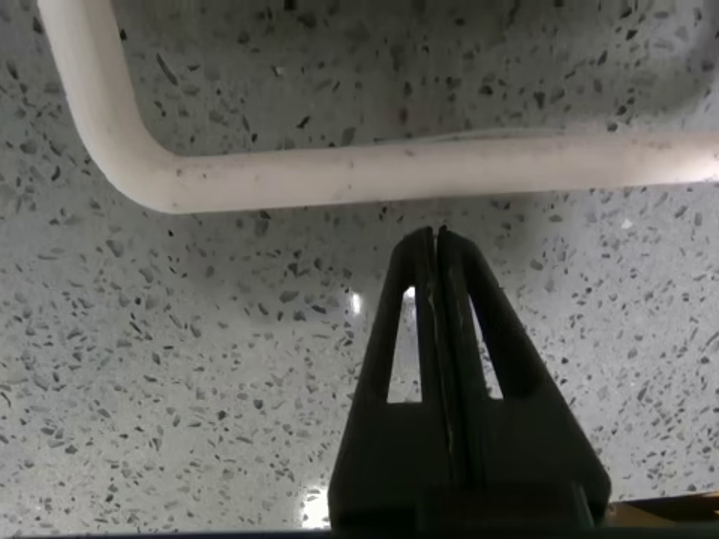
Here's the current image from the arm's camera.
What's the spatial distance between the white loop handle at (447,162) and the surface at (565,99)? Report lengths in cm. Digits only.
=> 5.0
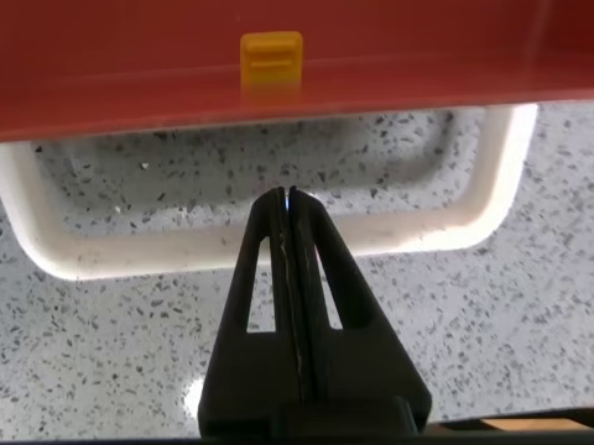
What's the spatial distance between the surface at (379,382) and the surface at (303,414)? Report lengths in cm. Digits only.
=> 1.7
